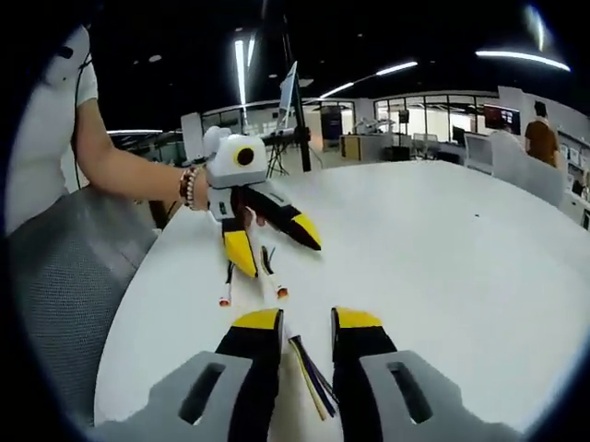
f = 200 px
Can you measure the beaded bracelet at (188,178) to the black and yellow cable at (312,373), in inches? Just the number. 11.4
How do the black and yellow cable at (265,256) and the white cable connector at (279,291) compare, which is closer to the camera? white cable connector
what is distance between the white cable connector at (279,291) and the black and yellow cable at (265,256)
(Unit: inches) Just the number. 2.6
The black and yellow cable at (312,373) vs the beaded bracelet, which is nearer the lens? black and yellow cable
